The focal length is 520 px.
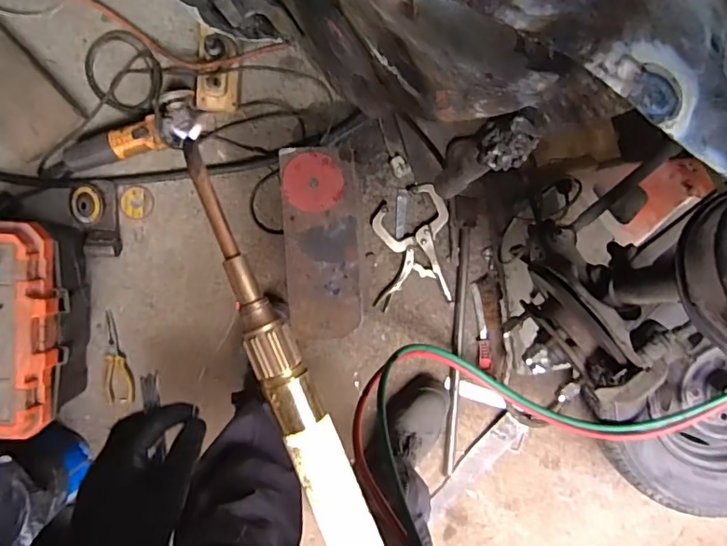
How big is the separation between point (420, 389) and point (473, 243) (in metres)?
0.344

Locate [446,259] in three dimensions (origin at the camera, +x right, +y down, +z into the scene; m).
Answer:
(0.189, -0.032, 1.153)

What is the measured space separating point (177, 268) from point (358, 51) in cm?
93.6

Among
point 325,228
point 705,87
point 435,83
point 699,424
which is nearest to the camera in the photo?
point 705,87

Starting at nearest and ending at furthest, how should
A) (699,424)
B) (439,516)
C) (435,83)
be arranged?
(435,83)
(699,424)
(439,516)

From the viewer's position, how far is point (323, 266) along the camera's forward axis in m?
0.916

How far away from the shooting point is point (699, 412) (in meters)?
1.062

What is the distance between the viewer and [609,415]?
3.471 feet

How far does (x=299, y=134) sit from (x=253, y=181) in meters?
0.143

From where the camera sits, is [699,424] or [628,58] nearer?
[628,58]

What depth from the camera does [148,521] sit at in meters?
0.486

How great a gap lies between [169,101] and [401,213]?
52.8 centimetres

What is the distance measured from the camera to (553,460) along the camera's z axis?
4.018 ft

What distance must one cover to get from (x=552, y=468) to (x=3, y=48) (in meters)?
1.502

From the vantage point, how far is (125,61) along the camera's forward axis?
113.1 centimetres

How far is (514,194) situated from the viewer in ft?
3.348

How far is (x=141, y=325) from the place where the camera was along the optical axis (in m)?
1.195

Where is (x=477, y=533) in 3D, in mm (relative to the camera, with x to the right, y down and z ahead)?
(275, 613, 1253)

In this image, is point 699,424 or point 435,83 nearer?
point 435,83

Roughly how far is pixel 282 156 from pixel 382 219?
0.315 m

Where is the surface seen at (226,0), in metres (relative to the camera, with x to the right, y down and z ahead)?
(-0.131, -0.264, 0.507)

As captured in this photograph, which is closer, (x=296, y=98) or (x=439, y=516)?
(x=296, y=98)

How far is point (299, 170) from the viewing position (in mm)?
888
